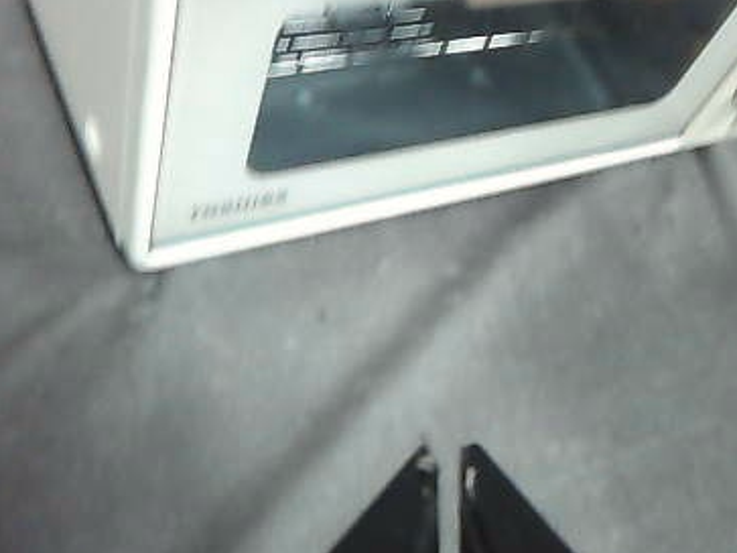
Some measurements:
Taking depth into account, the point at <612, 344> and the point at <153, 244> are 23 cm apart.
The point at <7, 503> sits 35 cm from the camera.
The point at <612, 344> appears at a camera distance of 45 cm.
